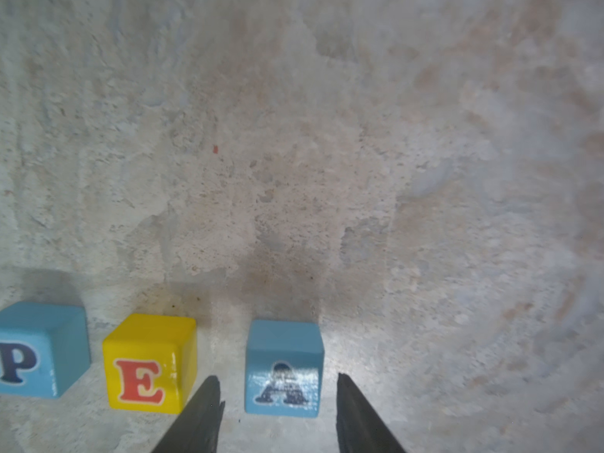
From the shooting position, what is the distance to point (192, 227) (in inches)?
3.75

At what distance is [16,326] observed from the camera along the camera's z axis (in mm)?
84

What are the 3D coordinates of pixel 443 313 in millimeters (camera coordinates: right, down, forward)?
(57, 33, 109)

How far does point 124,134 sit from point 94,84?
0.017m

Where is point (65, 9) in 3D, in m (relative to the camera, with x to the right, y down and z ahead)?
(-0.075, -0.064, 0.078)

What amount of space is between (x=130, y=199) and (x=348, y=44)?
91 millimetres

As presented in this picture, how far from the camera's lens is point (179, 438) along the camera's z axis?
60mm

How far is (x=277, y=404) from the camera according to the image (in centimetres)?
9.4

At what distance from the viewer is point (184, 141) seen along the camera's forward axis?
3.48 inches

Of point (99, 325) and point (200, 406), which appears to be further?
point (99, 325)

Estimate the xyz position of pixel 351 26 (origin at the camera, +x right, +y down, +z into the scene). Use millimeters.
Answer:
(15, -58, 85)

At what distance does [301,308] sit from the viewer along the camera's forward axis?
4.12 inches

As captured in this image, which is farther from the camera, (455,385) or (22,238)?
(455,385)

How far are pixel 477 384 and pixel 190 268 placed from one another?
13.2 cm

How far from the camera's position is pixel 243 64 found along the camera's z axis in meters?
0.085

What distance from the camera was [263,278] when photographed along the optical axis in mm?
101

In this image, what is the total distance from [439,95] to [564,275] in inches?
3.24

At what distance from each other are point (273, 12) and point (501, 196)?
9.8 centimetres

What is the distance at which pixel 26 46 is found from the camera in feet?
0.258

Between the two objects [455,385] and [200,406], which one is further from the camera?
[455,385]

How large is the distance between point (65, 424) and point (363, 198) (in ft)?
0.550
